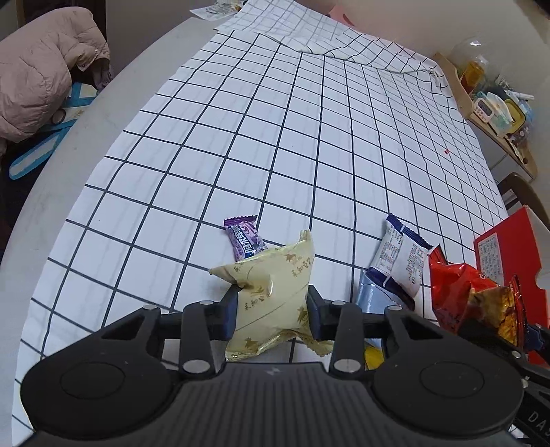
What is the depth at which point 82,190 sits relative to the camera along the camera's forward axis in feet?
0.627

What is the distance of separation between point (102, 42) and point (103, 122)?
0.655m

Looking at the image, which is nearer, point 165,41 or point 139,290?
point 139,290

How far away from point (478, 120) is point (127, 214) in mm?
942

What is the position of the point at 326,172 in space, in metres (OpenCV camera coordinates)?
(0.060, -0.064, 0.278)

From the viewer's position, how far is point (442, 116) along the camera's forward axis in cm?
50.2

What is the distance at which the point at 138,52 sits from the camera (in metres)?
0.750

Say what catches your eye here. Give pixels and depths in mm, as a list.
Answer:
- checked tablecloth (275, 138): 282 mm
- pale yellow snack pouch (272, 285): 134 mm
- purple candy bar (244, 237): 206 mm

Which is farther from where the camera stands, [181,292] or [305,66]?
[305,66]

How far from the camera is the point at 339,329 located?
0.080 metres

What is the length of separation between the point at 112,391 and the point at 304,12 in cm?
79.8

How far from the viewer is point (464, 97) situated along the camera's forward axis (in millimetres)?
545

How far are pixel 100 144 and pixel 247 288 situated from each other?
0.726 feet

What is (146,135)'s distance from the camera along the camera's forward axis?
23.7 cm

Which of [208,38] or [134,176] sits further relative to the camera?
[208,38]

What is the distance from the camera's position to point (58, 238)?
0.165m

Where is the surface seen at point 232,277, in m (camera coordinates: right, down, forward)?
(-0.023, 0.027, 0.144)

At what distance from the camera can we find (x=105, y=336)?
2.69 inches
